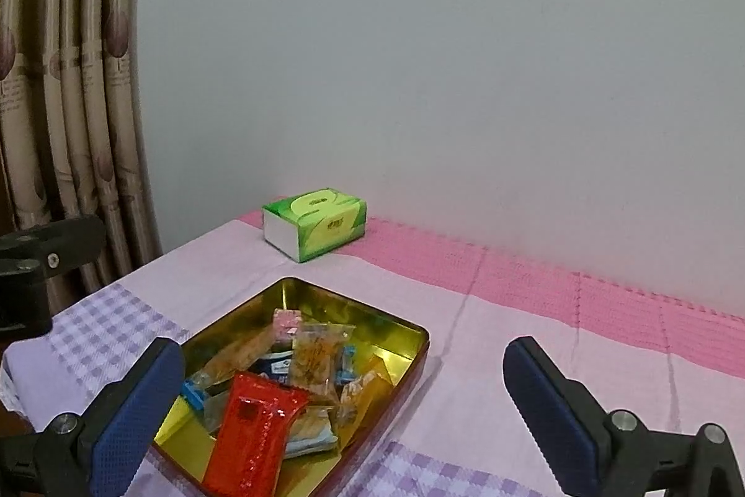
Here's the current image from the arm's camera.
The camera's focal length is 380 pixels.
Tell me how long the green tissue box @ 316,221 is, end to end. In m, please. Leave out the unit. 0.165
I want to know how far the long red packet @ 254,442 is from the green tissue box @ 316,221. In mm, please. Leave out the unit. 339
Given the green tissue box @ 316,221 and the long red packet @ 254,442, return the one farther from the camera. green tissue box
